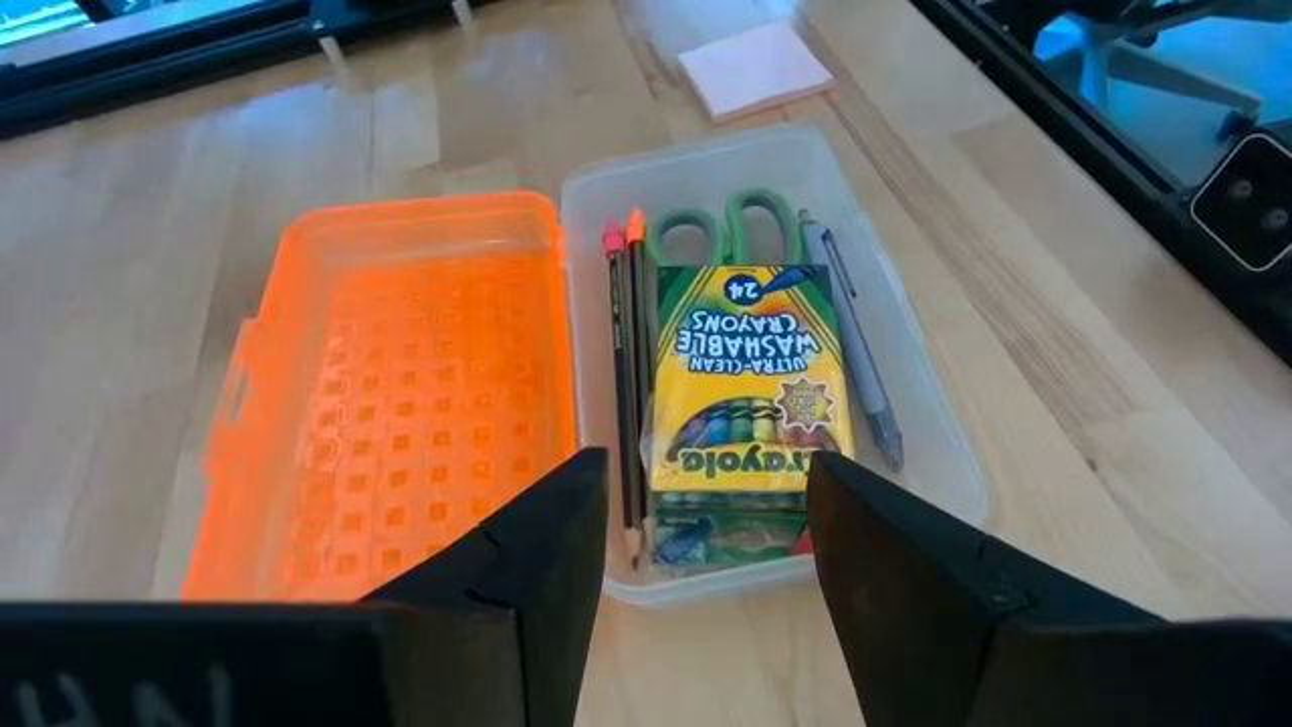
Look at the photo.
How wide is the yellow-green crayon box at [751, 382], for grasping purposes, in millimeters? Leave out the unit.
69

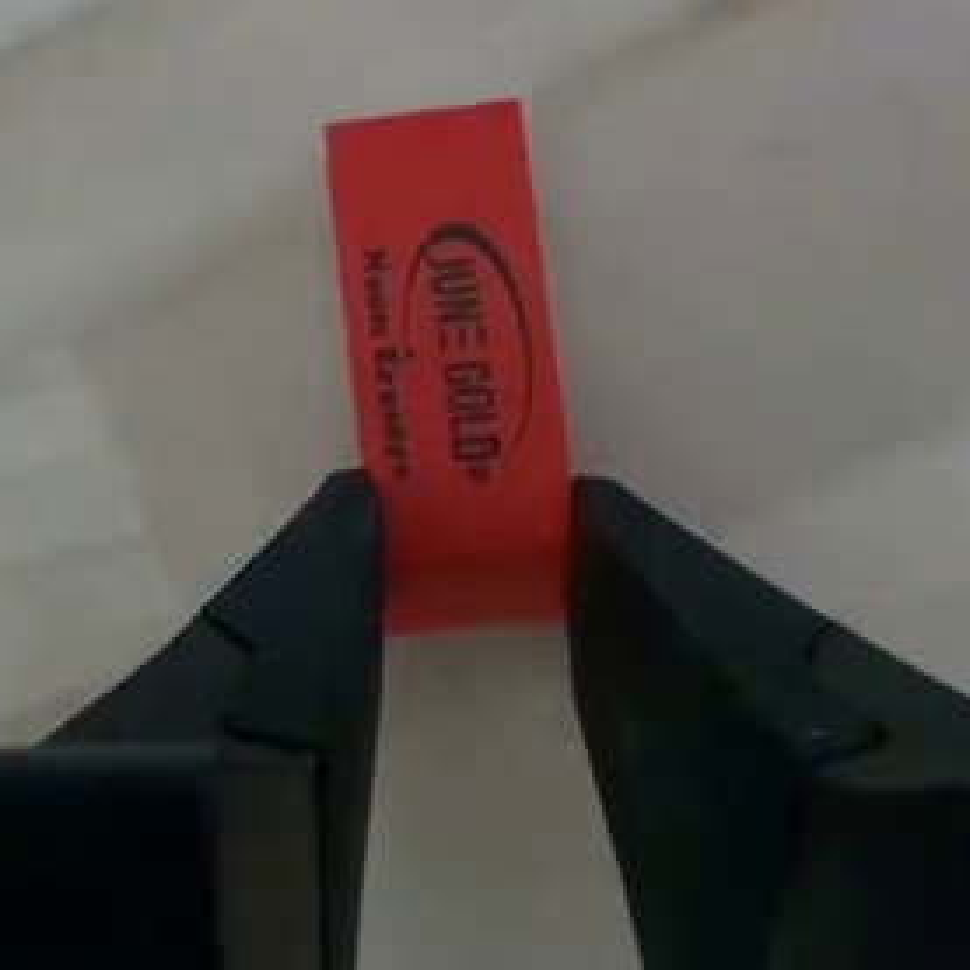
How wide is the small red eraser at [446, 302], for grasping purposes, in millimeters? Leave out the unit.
19

